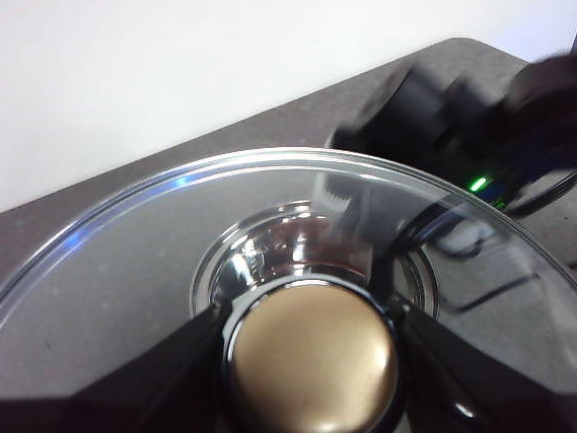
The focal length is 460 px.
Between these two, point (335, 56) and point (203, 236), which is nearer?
point (203, 236)

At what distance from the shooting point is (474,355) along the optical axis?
92 mm

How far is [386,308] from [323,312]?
0.019 m

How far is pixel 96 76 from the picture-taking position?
0.712 m

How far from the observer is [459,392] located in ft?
0.267

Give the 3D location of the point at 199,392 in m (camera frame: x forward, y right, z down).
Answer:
(0.100, -0.019, 0.038)

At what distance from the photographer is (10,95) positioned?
25.97 inches

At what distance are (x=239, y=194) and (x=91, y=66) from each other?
617mm

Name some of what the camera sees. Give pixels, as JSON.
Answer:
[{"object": "glass lid", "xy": [122, 267]}]

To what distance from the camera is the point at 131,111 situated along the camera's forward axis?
778 mm

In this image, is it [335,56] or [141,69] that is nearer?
[141,69]

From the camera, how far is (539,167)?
307 millimetres

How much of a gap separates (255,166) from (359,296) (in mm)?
93

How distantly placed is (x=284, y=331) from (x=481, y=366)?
0.137ft

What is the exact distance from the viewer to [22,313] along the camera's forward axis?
6.52 inches

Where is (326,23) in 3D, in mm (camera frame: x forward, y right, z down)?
(897, 73, -376)

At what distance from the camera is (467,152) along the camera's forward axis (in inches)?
12.25
